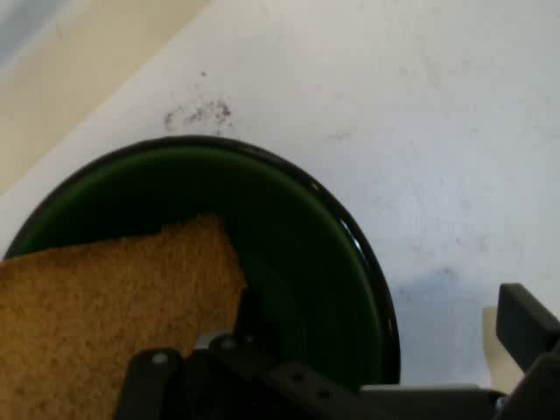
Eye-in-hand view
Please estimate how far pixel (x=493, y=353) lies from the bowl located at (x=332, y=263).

7.4cm.

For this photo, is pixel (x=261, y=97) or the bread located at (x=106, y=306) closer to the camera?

The bread located at (x=106, y=306).

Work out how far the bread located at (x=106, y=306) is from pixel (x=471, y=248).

14.7cm.

